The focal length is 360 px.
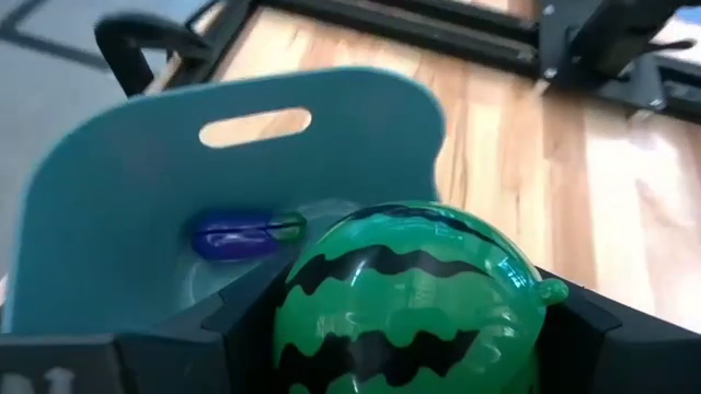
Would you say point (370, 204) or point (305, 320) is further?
point (370, 204)

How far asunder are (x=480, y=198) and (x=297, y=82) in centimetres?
18.6

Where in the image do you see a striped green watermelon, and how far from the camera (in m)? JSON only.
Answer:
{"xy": [408, 296], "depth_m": 0.065}

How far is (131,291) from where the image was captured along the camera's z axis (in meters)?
0.184

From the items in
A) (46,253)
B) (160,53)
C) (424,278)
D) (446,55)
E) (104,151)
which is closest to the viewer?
(424,278)

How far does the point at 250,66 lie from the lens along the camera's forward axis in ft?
1.115

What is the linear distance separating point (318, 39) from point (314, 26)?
0.021 metres

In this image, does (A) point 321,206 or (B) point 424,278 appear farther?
(A) point 321,206

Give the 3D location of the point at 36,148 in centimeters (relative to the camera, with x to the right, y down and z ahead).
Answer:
(-109.2, -18.2, 120.8)

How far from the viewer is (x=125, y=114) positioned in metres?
0.156

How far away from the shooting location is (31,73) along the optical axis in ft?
4.496

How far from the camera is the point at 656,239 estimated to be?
0.297m

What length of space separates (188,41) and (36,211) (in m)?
0.239

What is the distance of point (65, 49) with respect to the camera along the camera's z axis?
4.768 feet

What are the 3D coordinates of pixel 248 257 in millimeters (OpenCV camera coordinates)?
(-70, 38, 235)

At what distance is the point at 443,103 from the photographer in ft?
1.132

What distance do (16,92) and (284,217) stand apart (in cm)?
167.8

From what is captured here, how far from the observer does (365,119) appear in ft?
0.680
